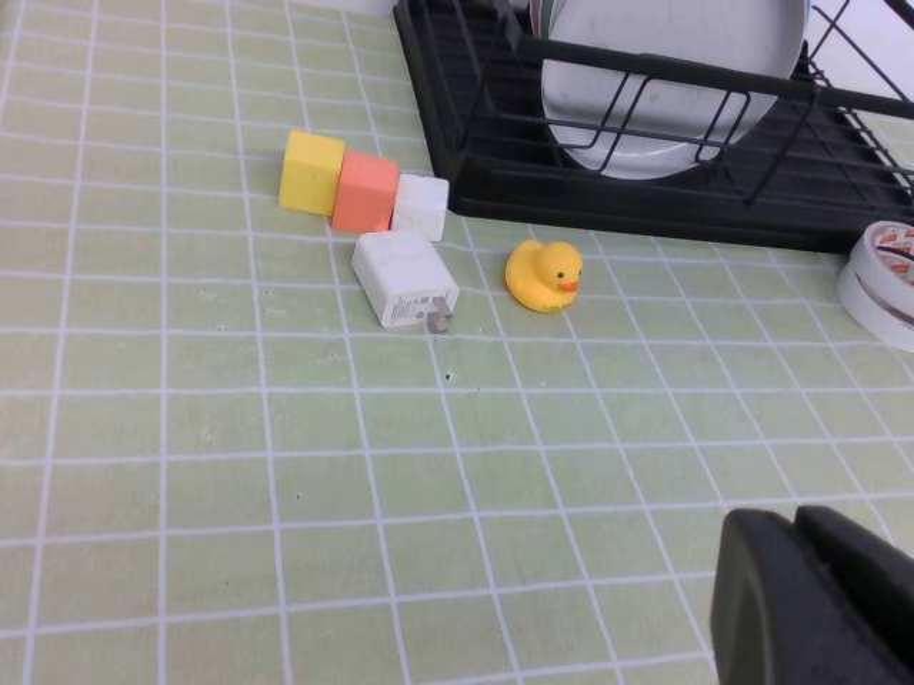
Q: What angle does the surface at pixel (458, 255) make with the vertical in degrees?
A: 90°
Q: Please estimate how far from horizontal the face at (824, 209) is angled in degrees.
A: 0°
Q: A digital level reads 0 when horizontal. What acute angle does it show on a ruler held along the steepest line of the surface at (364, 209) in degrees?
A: 86°
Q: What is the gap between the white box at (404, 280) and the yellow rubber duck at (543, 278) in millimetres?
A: 49mm
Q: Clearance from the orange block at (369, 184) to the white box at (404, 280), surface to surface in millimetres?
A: 28mm
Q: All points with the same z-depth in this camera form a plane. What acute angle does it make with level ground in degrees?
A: 46°
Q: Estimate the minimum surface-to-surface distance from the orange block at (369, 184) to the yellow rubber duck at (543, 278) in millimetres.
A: 77mm
